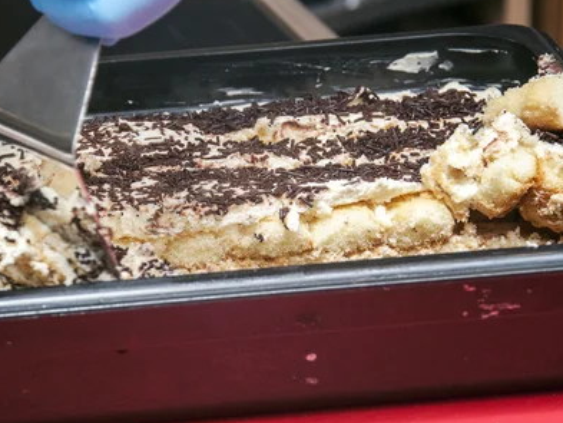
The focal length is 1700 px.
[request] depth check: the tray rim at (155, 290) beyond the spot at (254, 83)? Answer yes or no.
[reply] no
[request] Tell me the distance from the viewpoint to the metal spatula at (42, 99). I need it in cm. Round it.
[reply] About 96 centimeters from the camera.
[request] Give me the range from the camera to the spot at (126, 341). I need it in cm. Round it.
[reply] 91 centimeters.
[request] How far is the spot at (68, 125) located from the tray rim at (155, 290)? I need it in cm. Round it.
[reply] It comes to 11 centimeters.
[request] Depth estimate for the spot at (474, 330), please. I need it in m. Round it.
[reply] Its depth is about 0.94 meters.
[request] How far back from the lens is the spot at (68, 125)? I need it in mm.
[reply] Maybe 945 millimeters.
